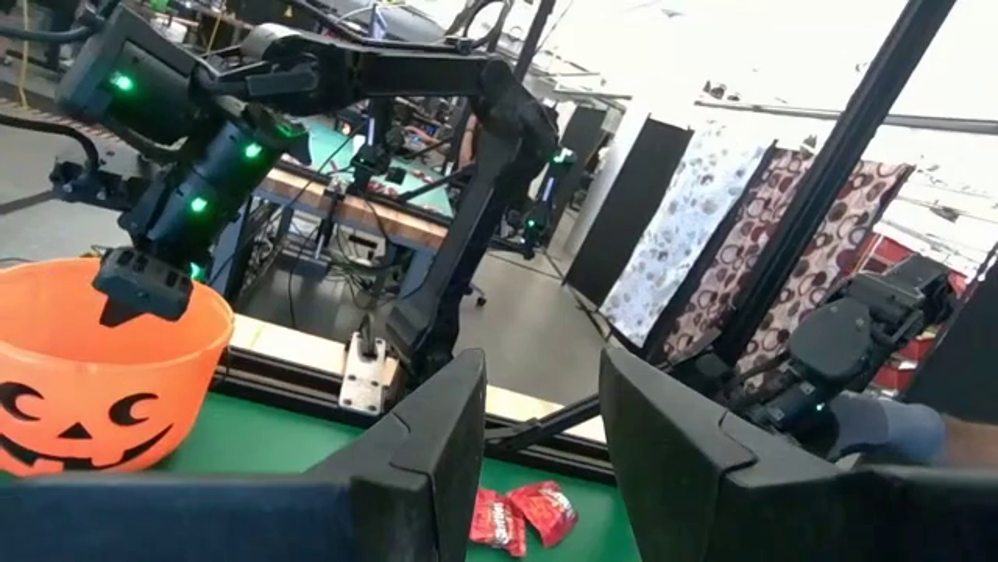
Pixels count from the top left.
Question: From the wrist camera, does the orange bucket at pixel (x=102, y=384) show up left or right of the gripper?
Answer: left

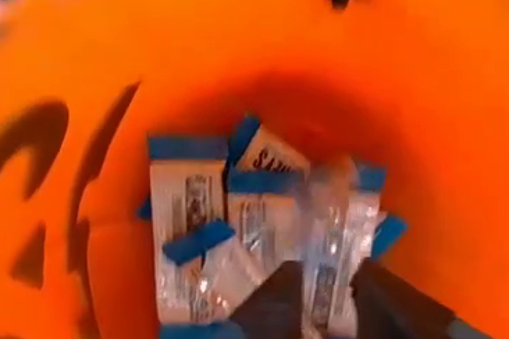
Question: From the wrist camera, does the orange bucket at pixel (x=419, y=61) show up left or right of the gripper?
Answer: right

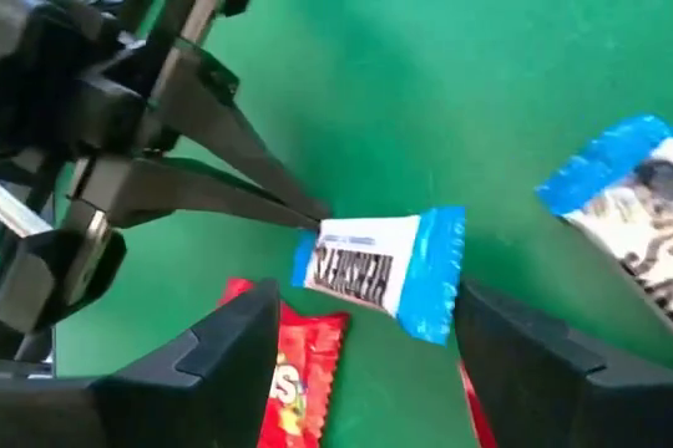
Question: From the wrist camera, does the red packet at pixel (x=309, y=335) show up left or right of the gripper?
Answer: left

